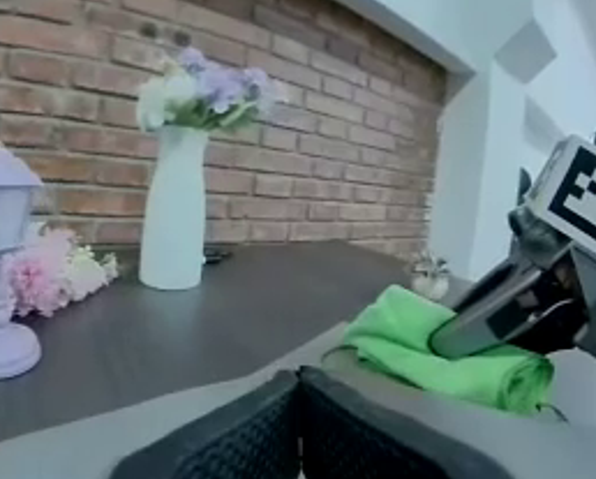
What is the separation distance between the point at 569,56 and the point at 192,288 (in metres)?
3.009

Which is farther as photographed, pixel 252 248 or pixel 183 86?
pixel 252 248

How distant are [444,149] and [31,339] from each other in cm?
138.3

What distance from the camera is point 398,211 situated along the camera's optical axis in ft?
3.997

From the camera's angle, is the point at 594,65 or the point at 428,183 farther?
the point at 594,65

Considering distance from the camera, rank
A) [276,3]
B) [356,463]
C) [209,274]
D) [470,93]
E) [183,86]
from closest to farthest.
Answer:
[356,463] → [183,86] → [209,274] → [276,3] → [470,93]

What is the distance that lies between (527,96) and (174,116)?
1729mm

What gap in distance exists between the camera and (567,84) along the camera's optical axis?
2.003 m

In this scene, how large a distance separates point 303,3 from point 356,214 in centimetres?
63.1

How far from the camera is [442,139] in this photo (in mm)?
1297

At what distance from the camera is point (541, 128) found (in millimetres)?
1918

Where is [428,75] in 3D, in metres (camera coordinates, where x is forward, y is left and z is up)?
(1.185, -0.497, 0.607)

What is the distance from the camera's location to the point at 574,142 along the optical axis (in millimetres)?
195

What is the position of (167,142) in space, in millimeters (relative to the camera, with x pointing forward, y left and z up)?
(462, 185, 135)

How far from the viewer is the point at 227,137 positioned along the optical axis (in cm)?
75.7

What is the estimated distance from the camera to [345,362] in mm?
283

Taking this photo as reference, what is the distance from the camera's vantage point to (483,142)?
117.9cm

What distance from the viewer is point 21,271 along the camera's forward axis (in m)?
0.319

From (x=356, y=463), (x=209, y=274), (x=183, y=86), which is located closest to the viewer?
(x=356, y=463)

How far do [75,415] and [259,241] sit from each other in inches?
26.31

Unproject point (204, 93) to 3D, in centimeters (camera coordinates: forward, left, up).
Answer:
(43.5, 12.6, 19.5)

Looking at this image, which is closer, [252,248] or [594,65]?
[252,248]

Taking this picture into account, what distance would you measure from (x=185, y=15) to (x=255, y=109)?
0.362 metres
